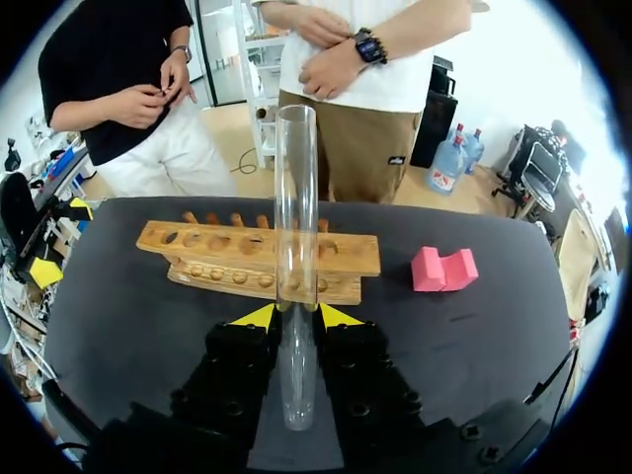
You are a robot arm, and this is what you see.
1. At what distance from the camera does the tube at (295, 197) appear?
10.0 cm
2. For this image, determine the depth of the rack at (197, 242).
17.1 cm
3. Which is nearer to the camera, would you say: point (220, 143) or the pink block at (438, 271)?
The pink block at (438, 271)
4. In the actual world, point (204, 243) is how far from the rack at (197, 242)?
0.8 cm
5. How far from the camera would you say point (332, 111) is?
40.1 cm
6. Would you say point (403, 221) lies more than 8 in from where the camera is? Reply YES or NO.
YES
